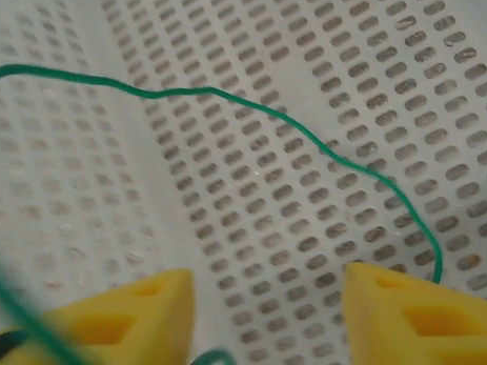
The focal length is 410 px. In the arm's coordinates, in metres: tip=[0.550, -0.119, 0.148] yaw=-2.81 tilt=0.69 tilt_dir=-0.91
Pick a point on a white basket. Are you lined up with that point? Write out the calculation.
White basket: at (472, 4)
Going straight down, the gripper lands at: (327, 247)
Error right in the image: about 0.077 m
Error up in the image: about 0.112 m
Image right, in the arm's axes = (cos(yaw), sin(yaw)) = (cos(-2.81), sin(-2.81)) = (-0.946, -0.326)
Image up, in the arm's axes = (-sin(yaw), cos(yaw)) = (0.326, -0.946)
Move = error right * image right + error up * image up = 0.077 * (-0.946, -0.326) + 0.112 * (0.326, -0.946) = (-0.036, -0.131) m
New position = tip + move = (0.550, -0.119) + (-0.036, -0.131) = (0.514, -0.250) m
Length of the move = sqrt((-0.036)^2 + (-0.131)^2) = 0.136 m
Lined up (within 0.02 m)? 0.136 >= 0.02, so no
